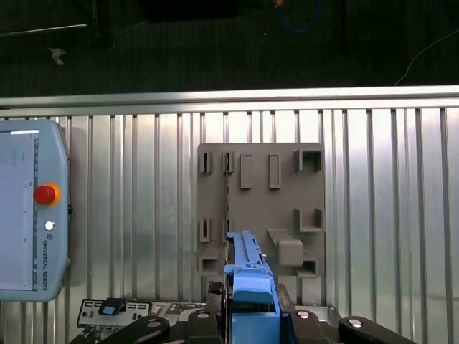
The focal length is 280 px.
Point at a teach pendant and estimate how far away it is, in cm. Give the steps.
Location: (32, 208)
Edges: (35, 120), (35, 302)
Apparent span = 302 − 120 = 182 px
Real span ≈ 29.3 cm
Distance = focal length × real span ÷ apparent span = 280 × 29.3 ÷ 182 = 45.1 cm
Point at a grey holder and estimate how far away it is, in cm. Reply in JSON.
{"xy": [262, 208], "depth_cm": 46.5}
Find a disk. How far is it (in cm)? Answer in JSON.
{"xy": [247, 272], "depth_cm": 13.8}
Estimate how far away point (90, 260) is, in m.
0.488
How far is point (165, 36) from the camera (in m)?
1.343
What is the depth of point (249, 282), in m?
0.128
